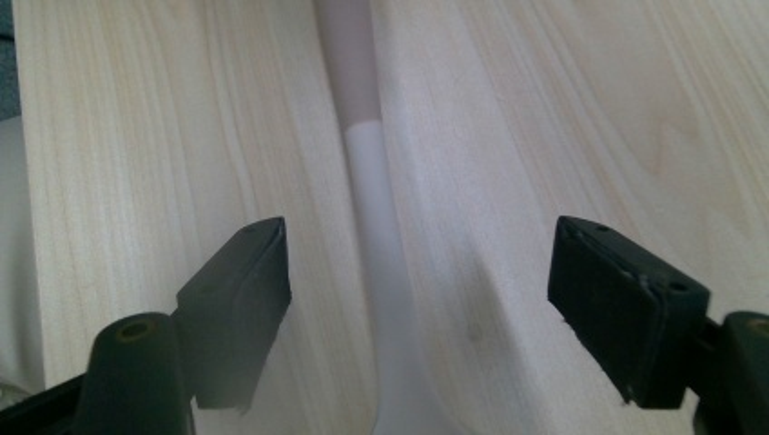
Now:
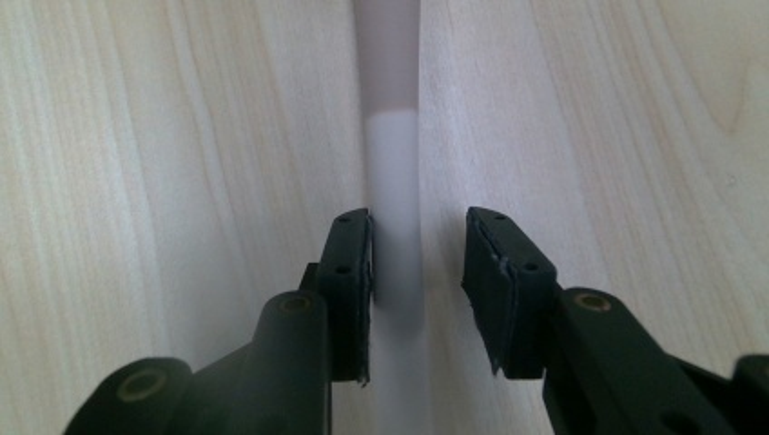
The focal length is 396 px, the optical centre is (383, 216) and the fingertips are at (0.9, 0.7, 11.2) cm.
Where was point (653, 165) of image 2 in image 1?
[599, 201]
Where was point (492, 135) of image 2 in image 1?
[470, 183]
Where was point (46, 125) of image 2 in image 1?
[122, 183]
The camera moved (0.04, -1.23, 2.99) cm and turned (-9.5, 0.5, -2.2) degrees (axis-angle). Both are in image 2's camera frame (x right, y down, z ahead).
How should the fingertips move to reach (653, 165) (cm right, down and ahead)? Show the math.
Same point in image 1: (599, 201)
Lens distortion: small
Corrected for the turn = (599, 201) rotated by (9.5, -0.5, 2.2) degrees = (600, 143)
Disparity in x = 600 - 653 = -53 px
Pixels from centre = 600 - 383 = 217 px
Depth = (focal length * move right - pixels from centre * move ahead) / disparity = (396 * 0.04 - 217 * 2.99) / (-53) = (15.84 - 648.83) / (-53) = -632.99 / (-53) = 11.9 cm
Right of the camera = (x - centre x) * depth / focal length = (653 - 383) * 11.9 / 396 = 8.1 cm
Down from the camera = (y - centre y) * depth / focal length = (165 - 216) * 11.9 / 396 = -1.5 cm
Offset = (right, down, depth) - fingertips = (8.1, -1.5, 11.9) - (0.9, 0.7, 11.2) = (7.2, -2.2, 0.7) cm
Is that point where the fingertips would close? no
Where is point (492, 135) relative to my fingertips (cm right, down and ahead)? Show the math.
Same point in image 1: (470, 183)
Lens distortion: small
Corrected for the turn = (470, 183) rotated by (9.5, -0.5, 2.2) degrees = (471, 119)
Disparity in x = 471 - 492 = -21 px
Pixels from centre = 471 - 383 = 88 px
Depth = (focal length * move right - pixels from centre * move ahead) / disparity = (396 * 0.04 - 88 * 2.99) / (-21) = (15.84 - 263.12) / (-21) = -247.28 / (-21) = 11.8 cm
Right of the camera = (x - centre x) * depth / focal length = (492 - 383) * 11.8 / 396 = 3.2 cm
Down from the camera = (y - centre y) * depth / focal length = (135 - 216) * 11.8 / 396 = -2.4 cm
Offset = (right, down, depth) - fingertips = (3.2, -2.4, 11.8) - (0.9, 0.7, 11.2) = (2.3, -3.1, 0.6) cm
Is that point where the fingertips would close? no
